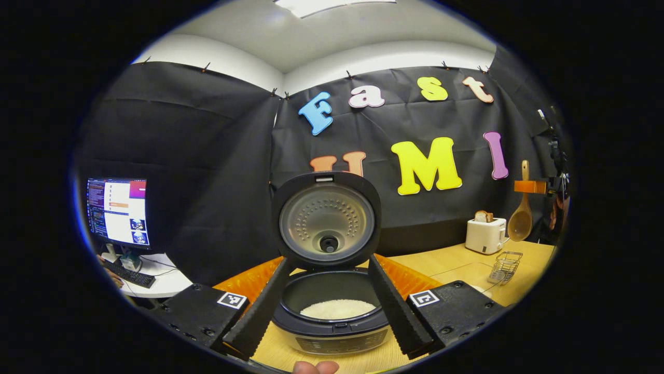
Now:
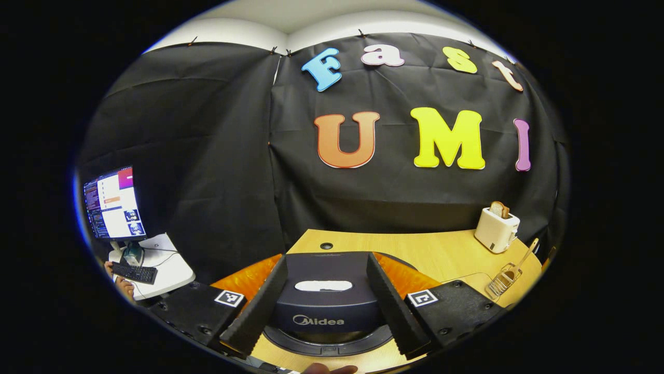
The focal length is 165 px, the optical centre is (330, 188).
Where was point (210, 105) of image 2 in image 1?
[219, 141]
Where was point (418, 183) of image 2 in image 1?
[404, 209]
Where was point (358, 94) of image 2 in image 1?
[347, 136]
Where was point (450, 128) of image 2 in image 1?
[426, 156]
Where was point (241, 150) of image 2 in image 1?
[244, 186]
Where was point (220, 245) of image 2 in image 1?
[219, 273]
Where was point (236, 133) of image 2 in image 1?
[240, 170]
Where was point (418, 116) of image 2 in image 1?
[397, 150]
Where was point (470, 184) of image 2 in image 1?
[451, 202]
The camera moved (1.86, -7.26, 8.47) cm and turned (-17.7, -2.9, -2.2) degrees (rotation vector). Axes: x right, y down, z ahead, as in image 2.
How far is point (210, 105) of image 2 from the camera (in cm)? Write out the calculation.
Match in image 1: (219, 141)
Lens distortion: too large to triangulate
Estimated depth ≈ 54.2 cm
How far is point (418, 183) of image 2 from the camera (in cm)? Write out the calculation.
Match in image 1: (404, 209)
Lens distortion: too large to triangulate
Estimated depth ≈ 61.0 cm
